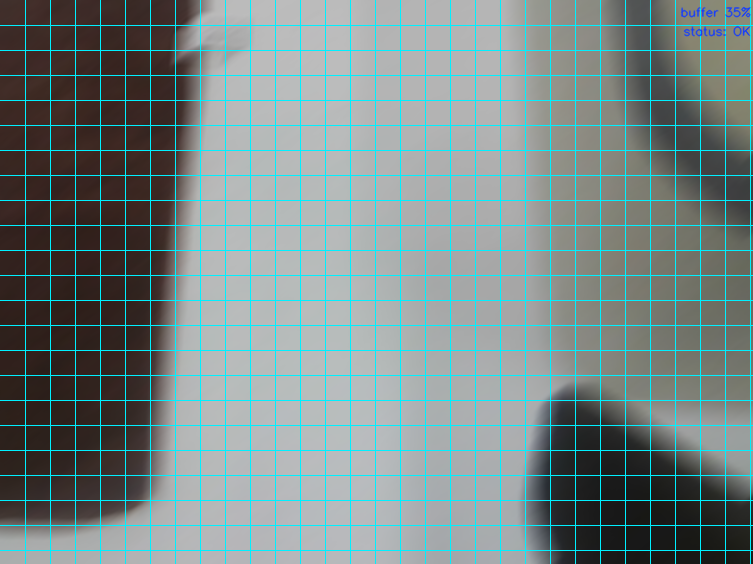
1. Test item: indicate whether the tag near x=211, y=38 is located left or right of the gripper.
Easy: left.
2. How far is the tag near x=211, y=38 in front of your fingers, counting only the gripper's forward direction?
Looks like 41.0 cm.
